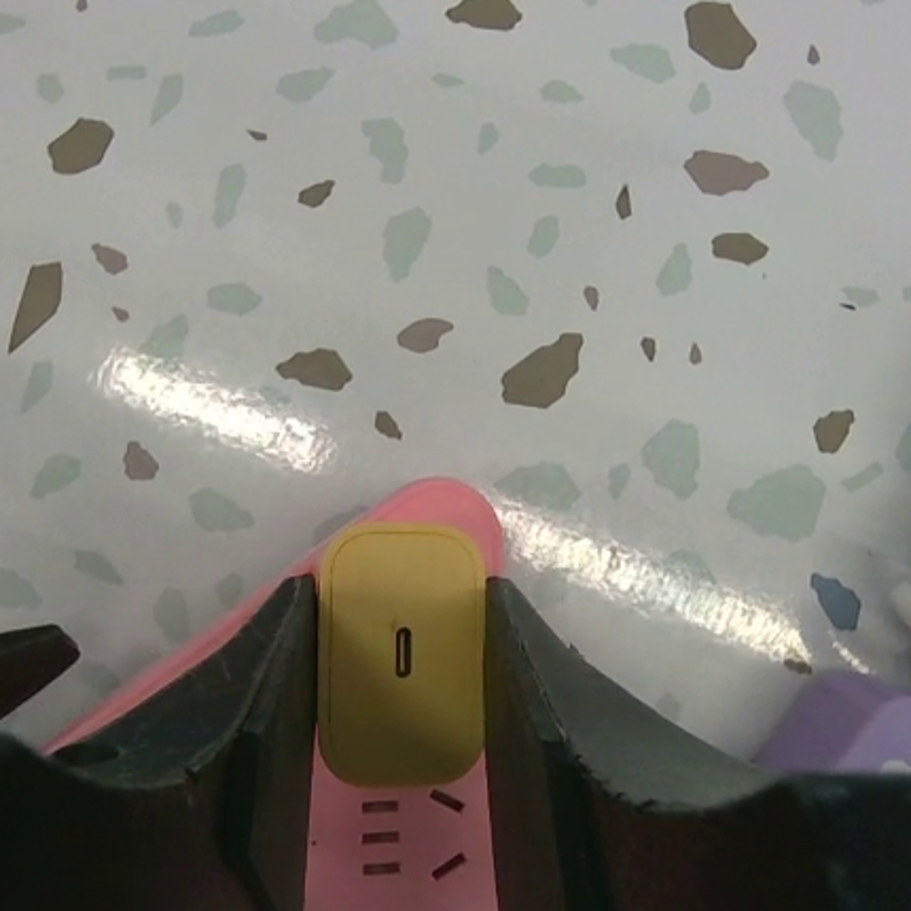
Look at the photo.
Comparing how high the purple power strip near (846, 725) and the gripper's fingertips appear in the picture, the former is lower.
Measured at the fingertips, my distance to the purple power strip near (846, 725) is 9.9 centimeters.
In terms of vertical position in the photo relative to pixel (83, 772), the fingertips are further up.
